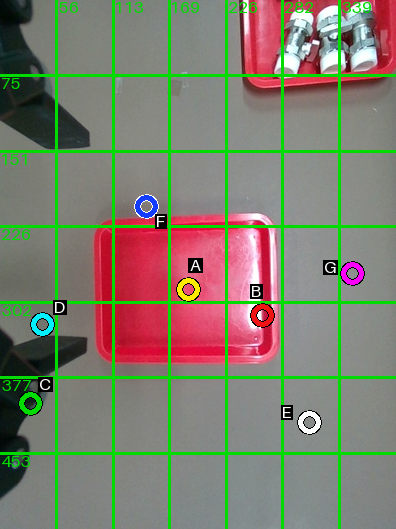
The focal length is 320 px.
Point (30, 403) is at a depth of 10 centimetres.
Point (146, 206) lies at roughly 61 centimetres from the camera.
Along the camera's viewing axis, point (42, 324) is 63 centimetres out.
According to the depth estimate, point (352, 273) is 57 centimetres from the camera.
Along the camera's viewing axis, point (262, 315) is 58 centimetres out.
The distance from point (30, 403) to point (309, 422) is 59 centimetres.
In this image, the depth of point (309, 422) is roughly 57 centimetres.
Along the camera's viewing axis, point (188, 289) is 60 centimetres out.
